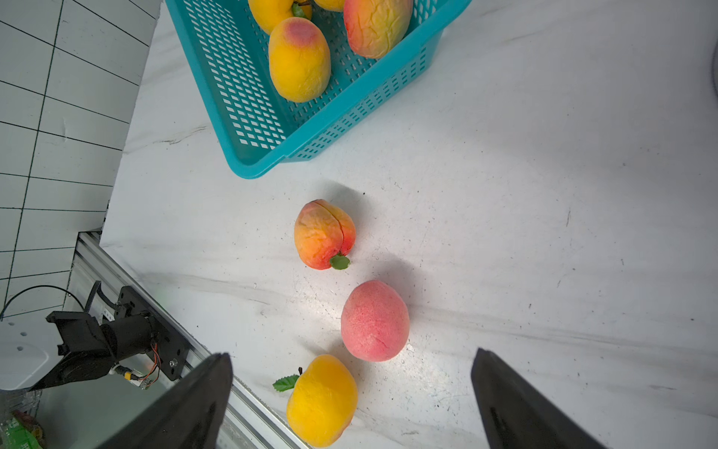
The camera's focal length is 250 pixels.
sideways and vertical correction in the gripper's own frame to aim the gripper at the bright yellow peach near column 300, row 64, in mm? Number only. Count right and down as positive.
[-57, -111]

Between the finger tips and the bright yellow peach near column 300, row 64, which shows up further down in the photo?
the finger tips

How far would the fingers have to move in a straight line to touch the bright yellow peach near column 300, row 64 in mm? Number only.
285

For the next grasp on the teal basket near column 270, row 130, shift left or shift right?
left

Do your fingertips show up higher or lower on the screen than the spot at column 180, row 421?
higher

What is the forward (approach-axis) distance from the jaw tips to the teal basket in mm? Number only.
276

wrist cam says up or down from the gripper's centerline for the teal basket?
up

